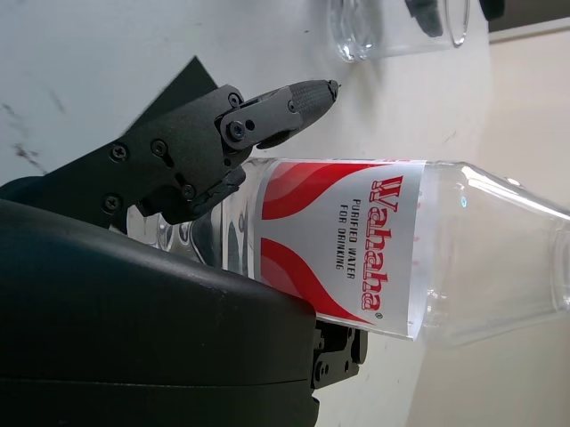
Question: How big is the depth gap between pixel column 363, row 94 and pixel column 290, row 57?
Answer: 7.8 cm

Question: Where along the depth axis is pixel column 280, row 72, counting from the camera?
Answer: 22.6 cm

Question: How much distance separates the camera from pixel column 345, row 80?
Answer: 28.6 cm

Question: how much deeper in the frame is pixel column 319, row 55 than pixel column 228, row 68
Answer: 6.2 cm

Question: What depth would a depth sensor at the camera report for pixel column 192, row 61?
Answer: 17.6 cm

